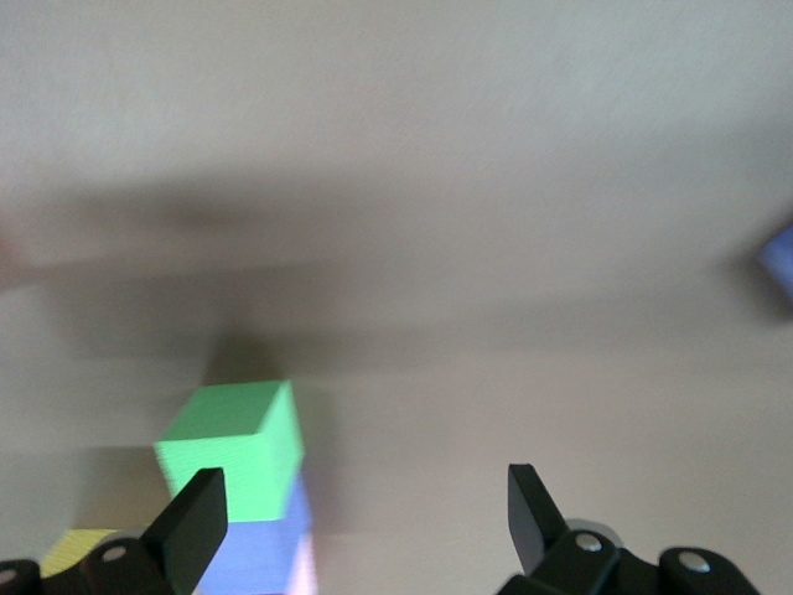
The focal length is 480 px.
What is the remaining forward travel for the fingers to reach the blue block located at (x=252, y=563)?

117mm

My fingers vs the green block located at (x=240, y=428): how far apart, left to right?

Left by 72mm

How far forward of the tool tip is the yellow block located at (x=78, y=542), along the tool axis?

180mm

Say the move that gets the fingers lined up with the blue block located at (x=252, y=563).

Left by 79mm / down by 117mm

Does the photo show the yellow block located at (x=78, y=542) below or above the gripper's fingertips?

Below

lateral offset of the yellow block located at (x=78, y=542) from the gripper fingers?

Left by 229mm

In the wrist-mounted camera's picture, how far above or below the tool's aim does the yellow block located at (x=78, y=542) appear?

Down by 144mm

